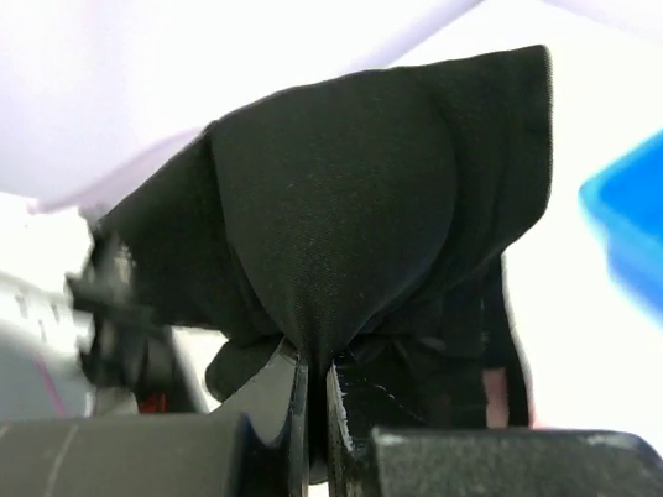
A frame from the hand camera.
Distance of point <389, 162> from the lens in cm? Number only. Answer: 12.4
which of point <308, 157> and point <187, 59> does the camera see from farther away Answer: point <187, 59>
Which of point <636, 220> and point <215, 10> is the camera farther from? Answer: point <215, 10>
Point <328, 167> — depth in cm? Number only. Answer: 12.4
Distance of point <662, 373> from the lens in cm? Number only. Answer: 45.0
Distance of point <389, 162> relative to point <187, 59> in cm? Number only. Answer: 62.1
